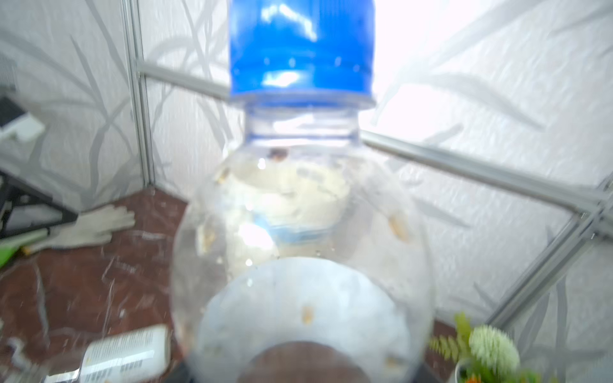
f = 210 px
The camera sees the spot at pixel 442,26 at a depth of 41.5 centimetres.
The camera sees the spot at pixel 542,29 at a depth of 37.0 centimetres.
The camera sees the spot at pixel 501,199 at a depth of 47.3 centimetres.
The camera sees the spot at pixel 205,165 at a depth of 75.3 centimetres.
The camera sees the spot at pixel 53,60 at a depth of 54.1 centimetres.
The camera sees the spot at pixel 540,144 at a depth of 42.0 centimetres.
